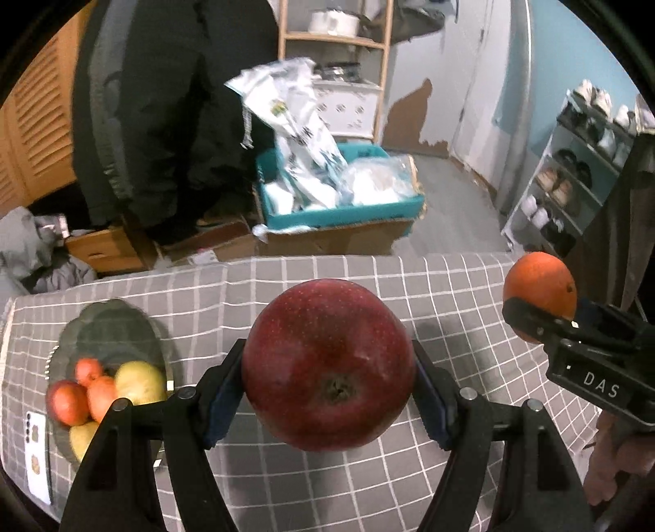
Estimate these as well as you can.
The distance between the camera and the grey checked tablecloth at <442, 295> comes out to 34.5cm.
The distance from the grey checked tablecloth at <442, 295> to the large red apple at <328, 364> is 32.4cm.
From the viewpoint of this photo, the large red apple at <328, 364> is 7.2cm away.
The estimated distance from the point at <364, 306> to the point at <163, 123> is 49.9cm.
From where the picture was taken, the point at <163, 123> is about 33.1cm away.
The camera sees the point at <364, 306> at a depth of 8.4cm.
